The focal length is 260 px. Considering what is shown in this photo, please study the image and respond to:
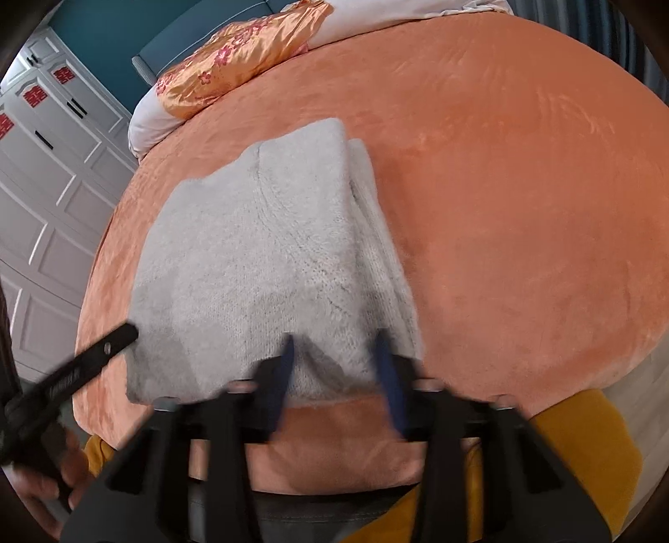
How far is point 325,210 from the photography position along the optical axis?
0.466ft

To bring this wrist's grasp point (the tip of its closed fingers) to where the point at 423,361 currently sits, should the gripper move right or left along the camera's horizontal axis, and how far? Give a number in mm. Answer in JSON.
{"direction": "right", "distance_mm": 49}

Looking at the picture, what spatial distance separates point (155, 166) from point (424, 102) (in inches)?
32.97

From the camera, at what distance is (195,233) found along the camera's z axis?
7.18 inches

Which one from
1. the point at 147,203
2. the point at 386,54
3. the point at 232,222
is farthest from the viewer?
the point at 147,203

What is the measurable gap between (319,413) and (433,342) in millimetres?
82

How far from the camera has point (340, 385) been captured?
0.360 ft

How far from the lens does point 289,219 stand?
14.9 cm

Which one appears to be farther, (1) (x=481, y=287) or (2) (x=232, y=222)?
(2) (x=232, y=222)

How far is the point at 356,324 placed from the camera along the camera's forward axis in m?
0.113

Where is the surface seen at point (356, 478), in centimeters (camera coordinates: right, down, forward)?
(1.3, 12.1, 11.6)

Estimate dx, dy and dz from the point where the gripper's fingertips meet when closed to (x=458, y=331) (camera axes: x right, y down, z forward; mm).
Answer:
(70, -3, 4)

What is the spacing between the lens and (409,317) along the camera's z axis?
12.9 centimetres

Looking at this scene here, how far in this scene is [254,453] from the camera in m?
0.145

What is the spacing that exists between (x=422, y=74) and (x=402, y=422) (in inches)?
16.69

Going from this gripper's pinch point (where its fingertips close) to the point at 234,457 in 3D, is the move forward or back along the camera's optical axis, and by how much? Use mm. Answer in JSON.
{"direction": "back", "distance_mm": 82}

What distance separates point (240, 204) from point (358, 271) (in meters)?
0.106

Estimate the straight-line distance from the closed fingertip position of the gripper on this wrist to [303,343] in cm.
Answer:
2.0

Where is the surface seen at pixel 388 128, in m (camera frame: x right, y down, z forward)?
(0.059, -0.155, 0.244)

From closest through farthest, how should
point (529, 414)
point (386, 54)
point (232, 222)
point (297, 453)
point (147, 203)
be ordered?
point (529, 414) < point (297, 453) < point (232, 222) < point (386, 54) < point (147, 203)

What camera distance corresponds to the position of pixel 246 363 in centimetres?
12.4

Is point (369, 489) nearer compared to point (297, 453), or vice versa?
point (369, 489)

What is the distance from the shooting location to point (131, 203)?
0.596 m

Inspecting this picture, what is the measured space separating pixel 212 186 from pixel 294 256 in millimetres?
138

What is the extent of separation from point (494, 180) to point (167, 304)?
264 mm

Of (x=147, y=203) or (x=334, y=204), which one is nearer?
(x=334, y=204)

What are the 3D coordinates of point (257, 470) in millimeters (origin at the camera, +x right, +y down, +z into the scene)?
(-54, 141, 138)
